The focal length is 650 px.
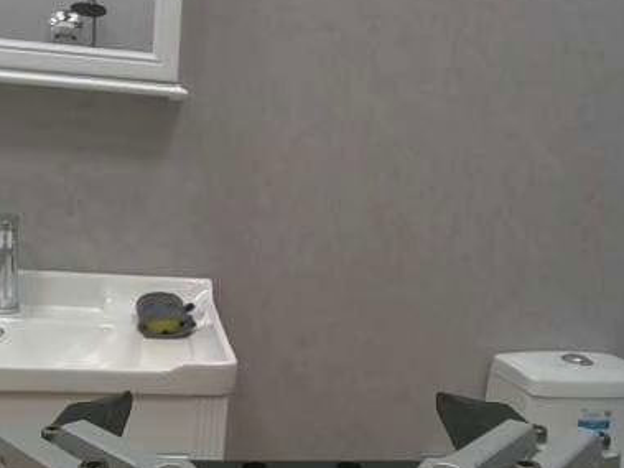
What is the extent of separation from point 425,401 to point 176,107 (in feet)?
2.88

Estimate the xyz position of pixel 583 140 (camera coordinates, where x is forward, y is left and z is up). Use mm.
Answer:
(1539, -620, 213)

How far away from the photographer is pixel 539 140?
1.51m

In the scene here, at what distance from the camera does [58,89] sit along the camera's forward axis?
4.042 feet

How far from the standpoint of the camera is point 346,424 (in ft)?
4.90

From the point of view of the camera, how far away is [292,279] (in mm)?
1411

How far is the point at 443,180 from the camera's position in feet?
4.81

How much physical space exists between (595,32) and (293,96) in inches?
27.82

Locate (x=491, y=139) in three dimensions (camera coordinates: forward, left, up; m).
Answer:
(1.481, -0.397, 0.210)

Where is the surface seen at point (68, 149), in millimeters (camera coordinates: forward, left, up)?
(1251, 486, 170)

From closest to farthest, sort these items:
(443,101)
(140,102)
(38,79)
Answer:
(38,79), (140,102), (443,101)

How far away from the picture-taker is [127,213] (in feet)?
4.26

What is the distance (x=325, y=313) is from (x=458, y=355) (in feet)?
1.13

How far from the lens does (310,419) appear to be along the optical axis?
146.9 cm

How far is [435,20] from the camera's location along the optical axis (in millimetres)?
1411

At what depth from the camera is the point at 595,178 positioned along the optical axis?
156.1 cm

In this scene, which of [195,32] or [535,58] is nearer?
[195,32]

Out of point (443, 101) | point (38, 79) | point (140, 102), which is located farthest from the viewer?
point (443, 101)

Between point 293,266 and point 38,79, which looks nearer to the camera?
point 38,79

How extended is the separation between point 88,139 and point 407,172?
68.2cm

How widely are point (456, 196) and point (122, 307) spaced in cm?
77.0

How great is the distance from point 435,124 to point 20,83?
854mm
